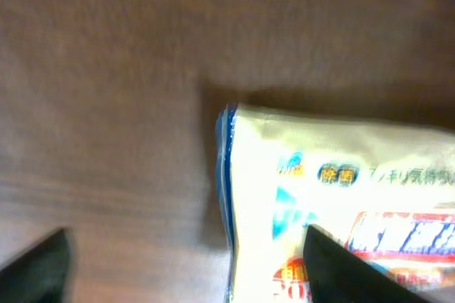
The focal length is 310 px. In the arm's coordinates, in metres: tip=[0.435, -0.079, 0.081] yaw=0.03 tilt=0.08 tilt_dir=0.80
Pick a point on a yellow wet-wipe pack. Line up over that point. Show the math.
Yellow wet-wipe pack: pixel (378, 180)
Spot straight below the gripper: (178, 132)
Error right in the picture ≈ 0.105 m
Error up in the picture ≈ -0.016 m
Picture right, in the arm's axes = (cos(yaw), sin(yaw)) = (cos(0.03), sin(0.03)) = (1.000, 0.030)
Picture up, in the arm's axes = (-sin(yaw), cos(yaw)) = (-0.030, 1.000)
Move = error right × picture right + error up × picture up = 0.105 × (1.000, 0.030) + (-0.016) × (-0.030, 1.000) = (0.105, -0.013) m
Target = tip + move = (0.435, -0.079) + (0.105, -0.013) = (0.540, -0.092) m
Length of the move = √(0.105² + (-0.013)²) = 0.106 m
Lined up before moving (within 0.02 m)? 0.106 ≥ 0.02, so no
